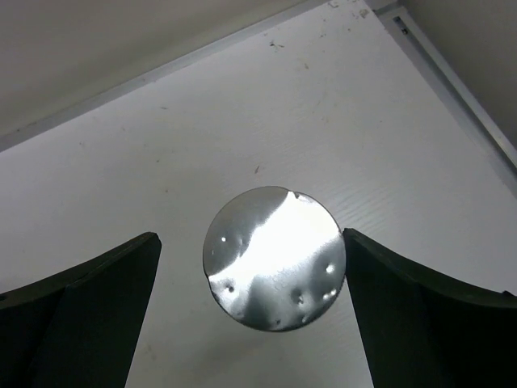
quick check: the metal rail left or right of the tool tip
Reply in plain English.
Hmm, right.
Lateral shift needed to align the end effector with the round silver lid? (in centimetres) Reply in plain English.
I'd say 1.1cm to the right.
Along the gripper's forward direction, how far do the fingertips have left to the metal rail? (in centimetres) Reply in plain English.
Estimated 22.3cm.
